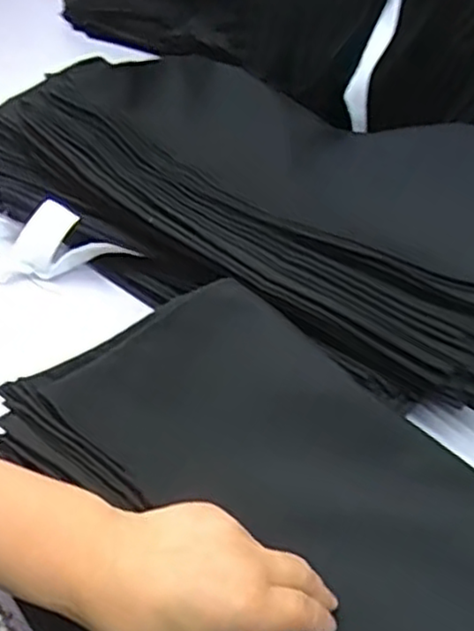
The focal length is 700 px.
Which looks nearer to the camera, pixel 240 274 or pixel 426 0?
pixel 240 274

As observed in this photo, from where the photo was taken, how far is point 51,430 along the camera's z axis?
0.47 metres

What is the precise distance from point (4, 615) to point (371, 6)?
2.239ft

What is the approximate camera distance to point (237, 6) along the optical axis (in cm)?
95.1

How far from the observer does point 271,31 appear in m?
0.91

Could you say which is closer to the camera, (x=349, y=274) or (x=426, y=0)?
(x=349, y=274)

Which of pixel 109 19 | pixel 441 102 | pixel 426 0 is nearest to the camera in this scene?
pixel 426 0

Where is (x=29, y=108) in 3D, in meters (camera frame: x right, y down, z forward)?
(-0.211, -0.211, 0.702)

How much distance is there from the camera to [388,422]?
0.52 metres

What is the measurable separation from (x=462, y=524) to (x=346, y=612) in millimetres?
103

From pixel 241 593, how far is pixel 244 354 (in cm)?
21.1

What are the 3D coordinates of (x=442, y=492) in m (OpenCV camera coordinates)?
(0.144, 0.124, 0.492)

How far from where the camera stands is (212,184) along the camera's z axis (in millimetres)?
661

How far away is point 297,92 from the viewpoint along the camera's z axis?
0.91 m

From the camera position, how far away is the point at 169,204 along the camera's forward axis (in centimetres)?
64.4

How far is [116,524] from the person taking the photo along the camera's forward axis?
0.37 meters

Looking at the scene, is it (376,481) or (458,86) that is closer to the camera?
(376,481)

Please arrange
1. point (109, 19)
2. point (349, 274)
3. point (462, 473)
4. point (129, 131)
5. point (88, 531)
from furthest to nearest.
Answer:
point (109, 19) → point (129, 131) → point (349, 274) → point (462, 473) → point (88, 531)

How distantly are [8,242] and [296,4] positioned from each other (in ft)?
1.53

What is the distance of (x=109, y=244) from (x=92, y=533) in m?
0.36

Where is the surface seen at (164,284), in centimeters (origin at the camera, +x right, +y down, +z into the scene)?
(-6.8, -3.0, 65.8)

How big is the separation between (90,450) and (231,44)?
2.341 ft

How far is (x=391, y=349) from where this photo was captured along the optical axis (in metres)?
0.55
